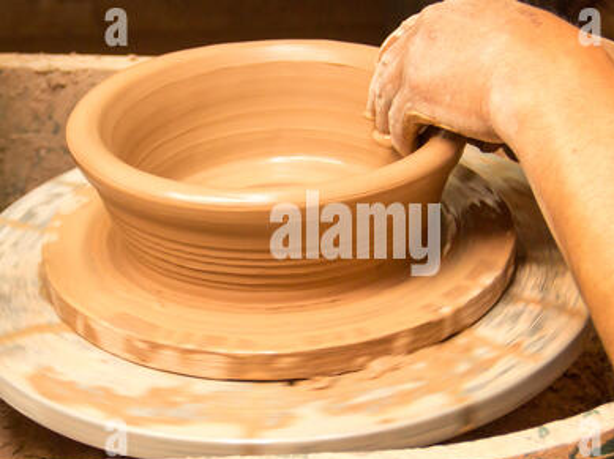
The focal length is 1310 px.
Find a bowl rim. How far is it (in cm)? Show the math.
Pixel: (215, 197)
Edges: (67, 138), (458, 138)
Span in pixels = 458 − 67 = 391 px
Actual span ≈ 24.5 cm
Distance from the camera = focal length × actual span ÷ span in pixels = 1310 × 24.5 ÷ 391 = 82.1 cm
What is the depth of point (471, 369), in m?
0.804
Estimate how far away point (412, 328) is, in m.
0.807
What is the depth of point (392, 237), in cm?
83.0
